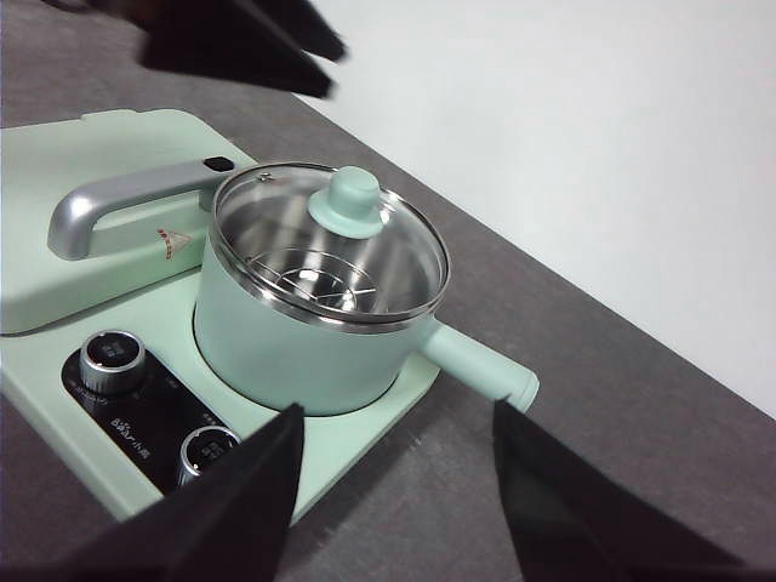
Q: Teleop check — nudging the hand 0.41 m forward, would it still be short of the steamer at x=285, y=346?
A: no
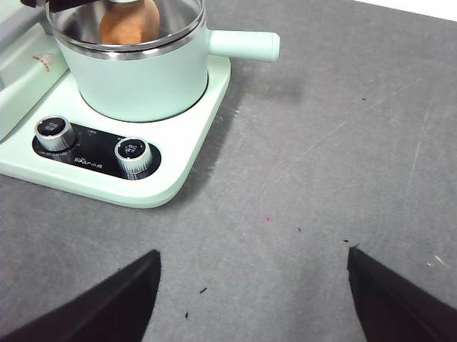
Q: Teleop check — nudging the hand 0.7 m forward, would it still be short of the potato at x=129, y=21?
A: no
